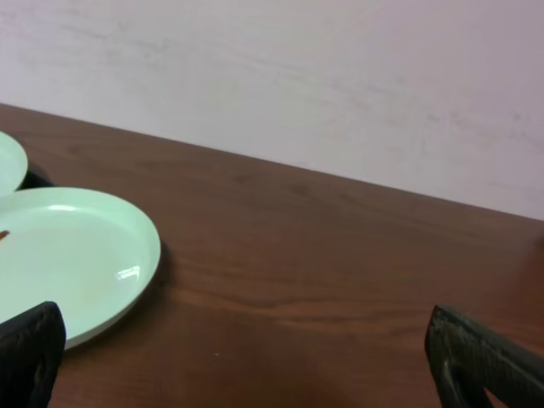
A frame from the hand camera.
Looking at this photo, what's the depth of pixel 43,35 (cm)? around 51.5 centimeters
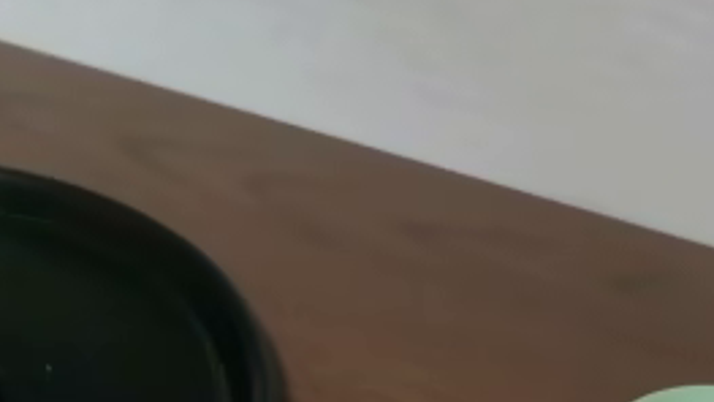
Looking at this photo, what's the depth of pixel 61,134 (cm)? around 59.5 centimeters
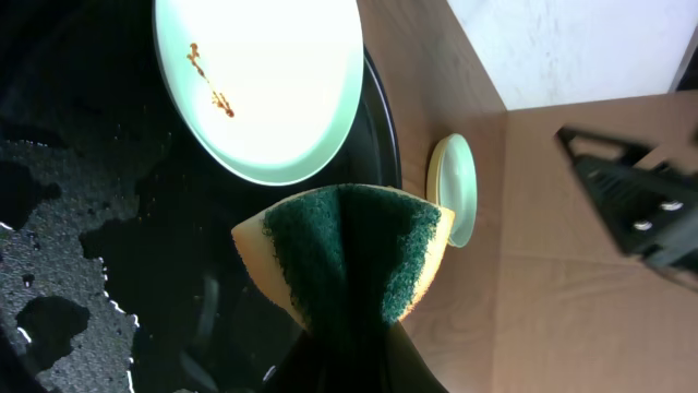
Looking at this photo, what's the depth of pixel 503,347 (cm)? around 88.7 centimeters
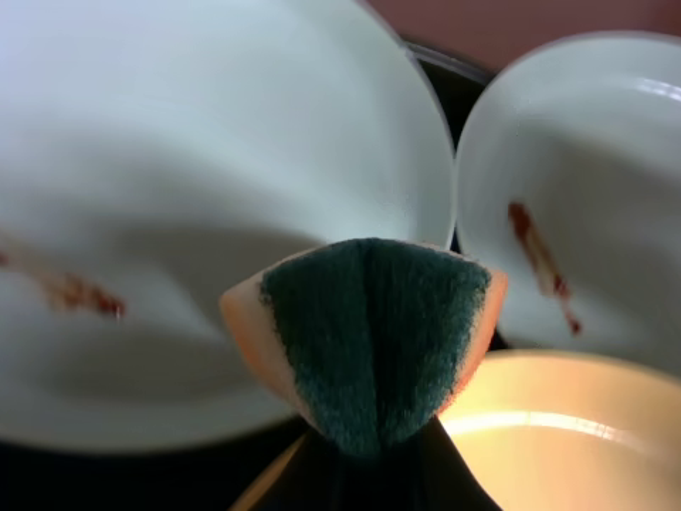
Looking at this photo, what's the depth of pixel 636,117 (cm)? around 21.1 centimeters
